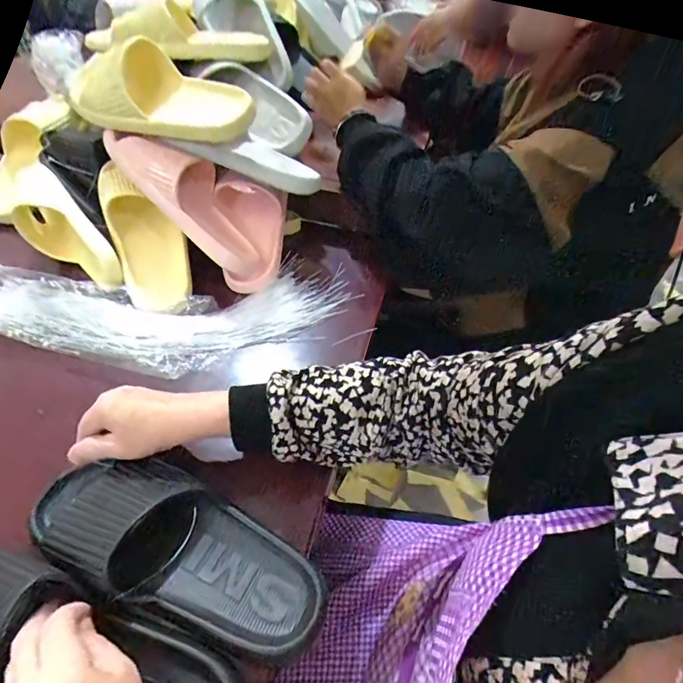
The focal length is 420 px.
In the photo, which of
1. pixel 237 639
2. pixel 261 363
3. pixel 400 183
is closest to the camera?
pixel 237 639

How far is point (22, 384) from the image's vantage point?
481 mm

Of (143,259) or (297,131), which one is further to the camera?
(297,131)

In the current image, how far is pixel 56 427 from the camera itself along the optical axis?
472 mm

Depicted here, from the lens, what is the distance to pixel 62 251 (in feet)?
2.08

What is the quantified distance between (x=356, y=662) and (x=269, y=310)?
443 millimetres

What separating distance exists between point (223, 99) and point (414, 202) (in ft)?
0.94

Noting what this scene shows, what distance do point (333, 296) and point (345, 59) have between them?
0.60 metres

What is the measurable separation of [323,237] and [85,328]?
14.99 inches

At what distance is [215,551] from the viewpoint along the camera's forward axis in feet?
1.21

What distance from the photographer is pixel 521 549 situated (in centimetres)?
25.7

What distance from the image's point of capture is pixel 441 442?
35.5 cm

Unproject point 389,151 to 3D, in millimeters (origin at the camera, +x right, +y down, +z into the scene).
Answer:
(77, -305, 680)

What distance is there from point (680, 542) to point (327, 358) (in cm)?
43.8

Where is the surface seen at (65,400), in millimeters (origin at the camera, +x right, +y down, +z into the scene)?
(-315, 67, 482)

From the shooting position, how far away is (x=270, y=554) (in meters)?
0.37

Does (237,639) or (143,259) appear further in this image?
(143,259)

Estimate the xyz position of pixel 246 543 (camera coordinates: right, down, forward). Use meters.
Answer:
(-0.084, 0.178, 0.374)

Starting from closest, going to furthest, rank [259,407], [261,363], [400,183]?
[259,407], [261,363], [400,183]

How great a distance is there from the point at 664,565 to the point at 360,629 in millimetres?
465

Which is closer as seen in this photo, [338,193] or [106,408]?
[106,408]

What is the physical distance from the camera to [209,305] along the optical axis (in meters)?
0.56

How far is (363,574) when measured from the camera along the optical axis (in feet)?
1.82
